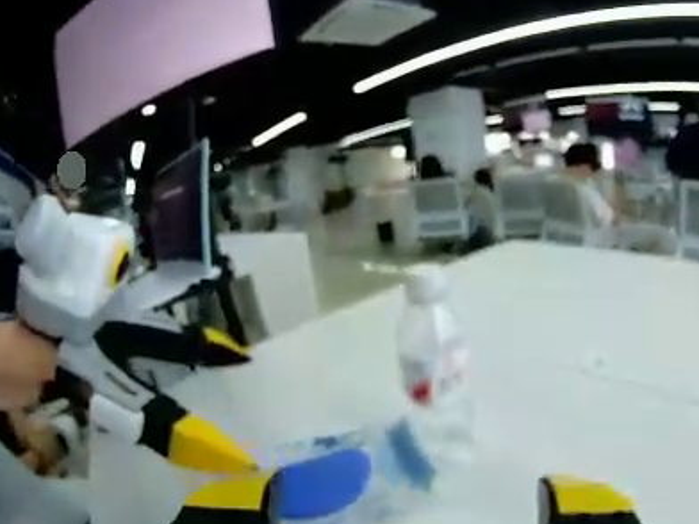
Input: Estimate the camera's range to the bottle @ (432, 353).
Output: Looks like 28 cm.
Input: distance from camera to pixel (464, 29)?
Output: I'd estimate 363 cm.
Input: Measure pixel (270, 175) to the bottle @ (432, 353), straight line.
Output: Around 536 cm, point to point.
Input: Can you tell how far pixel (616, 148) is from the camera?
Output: 253 cm, roughly.
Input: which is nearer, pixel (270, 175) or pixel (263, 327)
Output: The closer one is pixel (263, 327).
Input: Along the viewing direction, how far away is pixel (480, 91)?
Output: Maybe 475 cm.
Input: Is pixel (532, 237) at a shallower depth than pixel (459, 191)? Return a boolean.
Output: True
